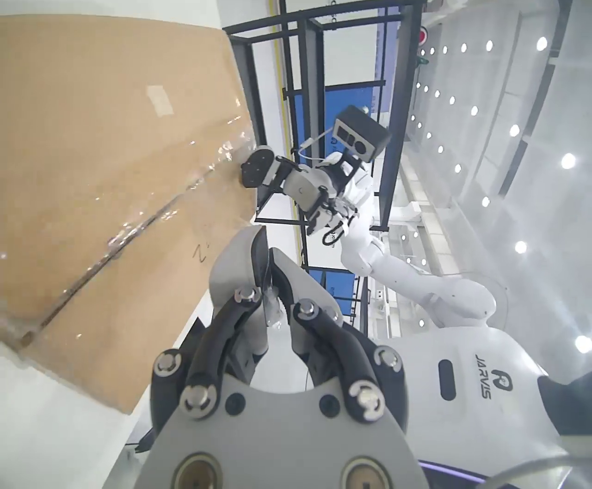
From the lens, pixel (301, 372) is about 49.1cm away.
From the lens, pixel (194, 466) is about 4.5cm away.
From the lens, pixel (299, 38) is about 67.5cm away.
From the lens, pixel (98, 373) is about 13.5cm away.
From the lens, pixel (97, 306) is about 13.1cm away.
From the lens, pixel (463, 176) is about 438.6cm away.
